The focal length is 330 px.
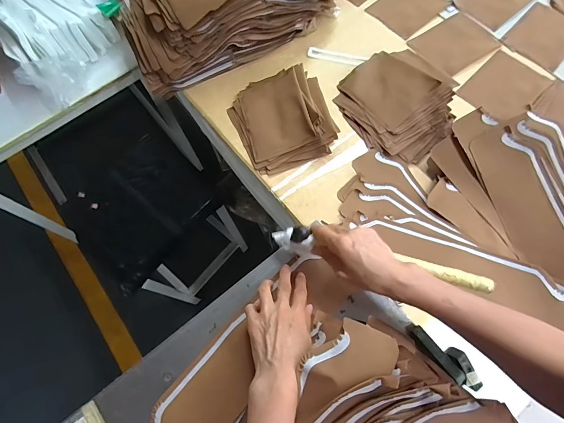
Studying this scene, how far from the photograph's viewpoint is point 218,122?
2.513 ft

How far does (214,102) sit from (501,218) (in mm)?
660

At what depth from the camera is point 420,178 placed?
0.689 metres

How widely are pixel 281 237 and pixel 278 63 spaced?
1.745 ft

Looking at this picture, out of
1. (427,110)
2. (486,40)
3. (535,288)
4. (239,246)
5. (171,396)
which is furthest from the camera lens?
(239,246)

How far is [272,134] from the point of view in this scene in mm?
716

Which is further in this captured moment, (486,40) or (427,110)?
(486,40)

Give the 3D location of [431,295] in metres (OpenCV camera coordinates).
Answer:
(0.168, 0.095, 0.372)

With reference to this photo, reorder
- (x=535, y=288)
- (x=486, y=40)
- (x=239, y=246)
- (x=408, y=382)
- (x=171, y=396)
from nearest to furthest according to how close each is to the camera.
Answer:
(x=408, y=382), (x=171, y=396), (x=535, y=288), (x=486, y=40), (x=239, y=246)

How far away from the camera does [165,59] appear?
0.780 metres

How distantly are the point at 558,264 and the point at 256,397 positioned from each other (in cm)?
57.5

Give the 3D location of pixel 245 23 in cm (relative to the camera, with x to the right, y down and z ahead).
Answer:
(-8.4, -43.0, 75.5)

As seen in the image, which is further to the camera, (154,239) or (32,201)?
(32,201)

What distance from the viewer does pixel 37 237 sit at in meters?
1.359

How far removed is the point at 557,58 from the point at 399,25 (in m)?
0.395

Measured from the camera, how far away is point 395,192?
0.678 metres

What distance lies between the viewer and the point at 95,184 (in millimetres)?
972

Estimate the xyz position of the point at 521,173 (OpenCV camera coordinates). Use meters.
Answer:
(0.447, -0.070, 0.616)

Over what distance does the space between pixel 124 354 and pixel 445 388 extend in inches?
52.25

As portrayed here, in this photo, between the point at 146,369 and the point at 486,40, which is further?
the point at 486,40

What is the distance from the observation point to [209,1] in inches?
27.72

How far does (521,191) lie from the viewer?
24.37 inches

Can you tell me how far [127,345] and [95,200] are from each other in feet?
2.332
